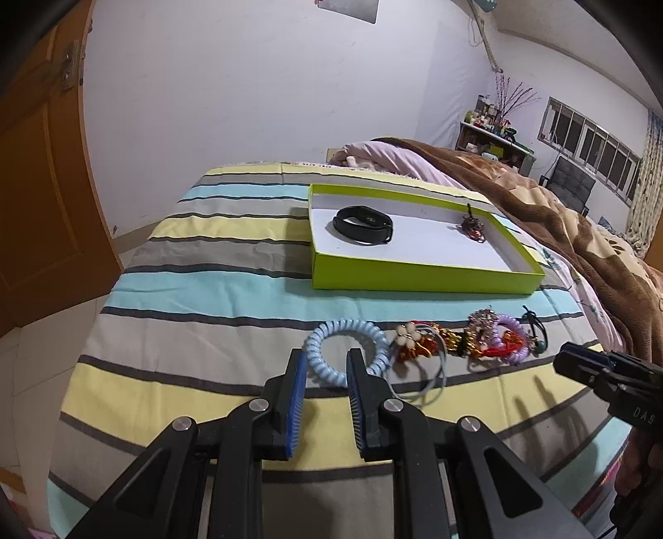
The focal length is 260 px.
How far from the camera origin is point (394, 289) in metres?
0.215

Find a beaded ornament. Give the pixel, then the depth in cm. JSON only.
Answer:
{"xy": [473, 228], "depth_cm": 31.6}

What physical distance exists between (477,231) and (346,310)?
0.253 meters

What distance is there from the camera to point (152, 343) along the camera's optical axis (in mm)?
149

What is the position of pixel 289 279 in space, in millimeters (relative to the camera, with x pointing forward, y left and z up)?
(212, 33, 9)

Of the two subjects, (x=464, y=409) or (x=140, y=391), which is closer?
(x=140, y=391)

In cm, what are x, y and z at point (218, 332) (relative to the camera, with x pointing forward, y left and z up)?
(16.6, 7.7, -3.0)

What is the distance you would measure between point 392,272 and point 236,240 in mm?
155

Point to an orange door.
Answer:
(37, 186)

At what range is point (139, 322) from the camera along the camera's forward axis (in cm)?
15.8

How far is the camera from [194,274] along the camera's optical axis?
20.2 centimetres

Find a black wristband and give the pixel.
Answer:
(365, 226)

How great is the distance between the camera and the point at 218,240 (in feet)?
0.787

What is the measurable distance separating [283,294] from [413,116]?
1953 mm

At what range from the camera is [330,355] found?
0.166 m

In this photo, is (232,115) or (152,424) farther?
(232,115)

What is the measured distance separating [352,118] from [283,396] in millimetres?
1615

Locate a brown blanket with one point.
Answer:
(559, 216)

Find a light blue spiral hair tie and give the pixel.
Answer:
(343,326)

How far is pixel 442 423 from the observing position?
0.070 meters

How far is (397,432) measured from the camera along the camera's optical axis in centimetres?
6.8

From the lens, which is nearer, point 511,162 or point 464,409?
point 464,409

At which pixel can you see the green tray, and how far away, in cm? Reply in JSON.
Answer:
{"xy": [414, 285], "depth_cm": 21.4}
